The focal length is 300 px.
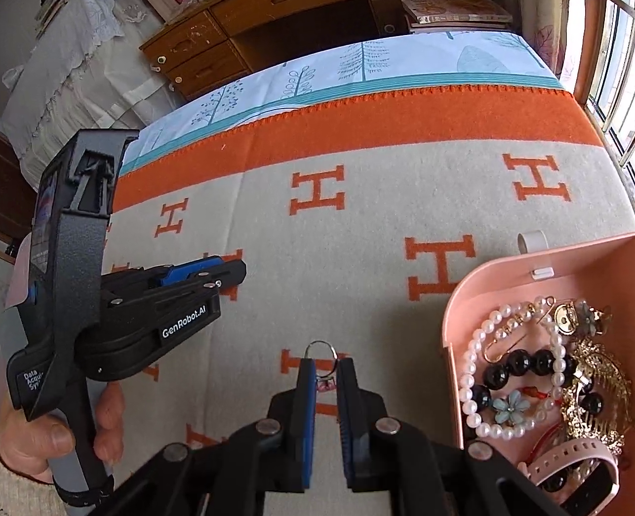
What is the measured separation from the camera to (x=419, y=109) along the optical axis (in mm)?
239

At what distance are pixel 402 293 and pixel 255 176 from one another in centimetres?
17.6

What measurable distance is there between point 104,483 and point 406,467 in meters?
0.180

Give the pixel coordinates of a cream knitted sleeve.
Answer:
[11,506]

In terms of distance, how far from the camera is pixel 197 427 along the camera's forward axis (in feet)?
0.640

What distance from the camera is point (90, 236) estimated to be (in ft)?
0.313

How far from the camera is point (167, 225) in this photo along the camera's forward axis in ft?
0.991

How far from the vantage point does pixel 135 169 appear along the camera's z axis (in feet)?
1.329

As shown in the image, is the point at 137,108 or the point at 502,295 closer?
the point at 502,295

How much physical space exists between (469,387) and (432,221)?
0.363 ft

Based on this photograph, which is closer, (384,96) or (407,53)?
(384,96)

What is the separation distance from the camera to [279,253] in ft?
0.749

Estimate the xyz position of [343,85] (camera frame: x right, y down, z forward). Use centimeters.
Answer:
(2.7, -19.0, 29.3)

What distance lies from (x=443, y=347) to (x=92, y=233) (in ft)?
0.505

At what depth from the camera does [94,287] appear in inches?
3.86

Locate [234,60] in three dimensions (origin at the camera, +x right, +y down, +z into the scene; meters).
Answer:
(-0.313, -0.752, 0.932)

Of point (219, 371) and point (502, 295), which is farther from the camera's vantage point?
point (219, 371)

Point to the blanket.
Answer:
(398, 224)

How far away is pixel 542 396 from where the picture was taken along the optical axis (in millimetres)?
118
